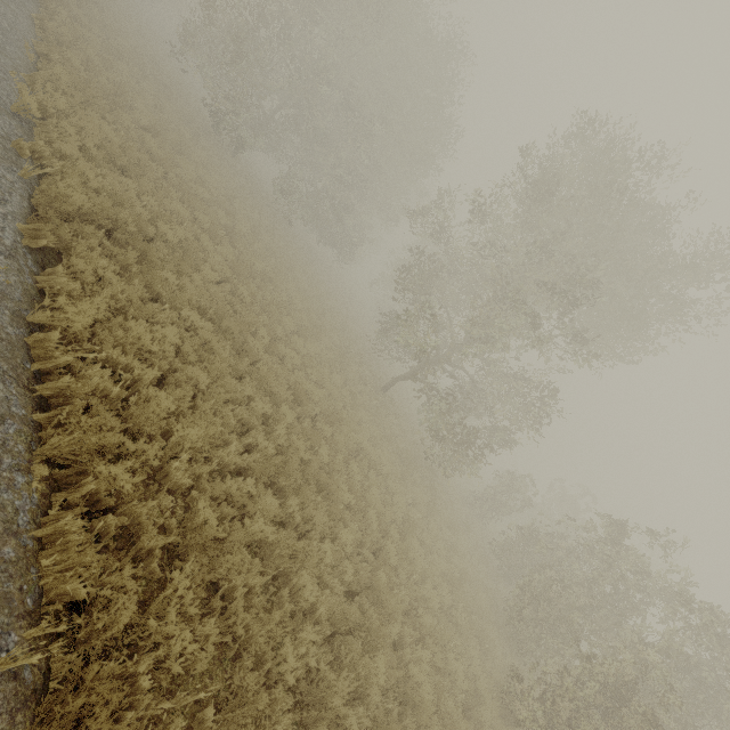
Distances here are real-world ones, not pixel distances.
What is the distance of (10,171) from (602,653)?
20.7 meters

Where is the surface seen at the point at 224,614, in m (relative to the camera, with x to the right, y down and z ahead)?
(-1.90, 3.36, 4.93)

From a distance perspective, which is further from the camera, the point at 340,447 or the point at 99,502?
the point at 340,447

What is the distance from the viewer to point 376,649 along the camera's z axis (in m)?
6.49

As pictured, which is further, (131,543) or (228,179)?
(228,179)

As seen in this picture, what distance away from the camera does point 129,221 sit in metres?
8.09

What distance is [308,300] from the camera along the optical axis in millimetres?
19344

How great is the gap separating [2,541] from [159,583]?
1.86 metres

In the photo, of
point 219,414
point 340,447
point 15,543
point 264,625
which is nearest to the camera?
point 15,543

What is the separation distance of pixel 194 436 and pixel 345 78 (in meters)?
28.0

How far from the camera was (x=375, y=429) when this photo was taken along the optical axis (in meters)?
14.8

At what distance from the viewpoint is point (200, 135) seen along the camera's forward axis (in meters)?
21.5

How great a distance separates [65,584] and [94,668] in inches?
45.0

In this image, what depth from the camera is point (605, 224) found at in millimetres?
14266

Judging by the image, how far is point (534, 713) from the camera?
9062 mm

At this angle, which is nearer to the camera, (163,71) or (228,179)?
(228,179)

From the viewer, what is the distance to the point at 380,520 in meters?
10.3

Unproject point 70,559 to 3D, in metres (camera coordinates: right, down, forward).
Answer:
(-2.84, 1.87, 3.51)

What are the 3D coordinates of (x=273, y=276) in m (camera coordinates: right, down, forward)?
(-4.03, -3.88, 16.03)

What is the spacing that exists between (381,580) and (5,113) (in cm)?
1156

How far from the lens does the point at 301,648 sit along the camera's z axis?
199 inches

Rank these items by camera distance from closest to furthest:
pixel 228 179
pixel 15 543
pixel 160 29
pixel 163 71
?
pixel 15 543, pixel 228 179, pixel 163 71, pixel 160 29

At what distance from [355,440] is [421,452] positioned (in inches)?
371
